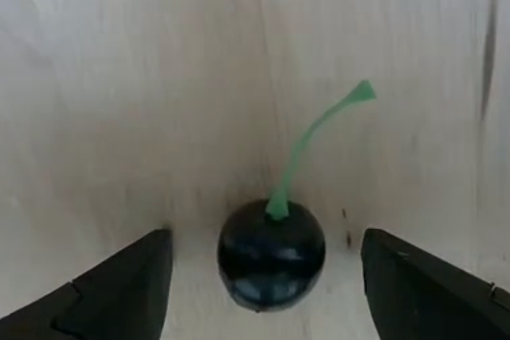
Can you tell me the distance from the gripper's fingers to the dark berry seen at 269,255, in cm? Answer: The fingertips are 2.0 cm from the dark berry seen at 269,255.
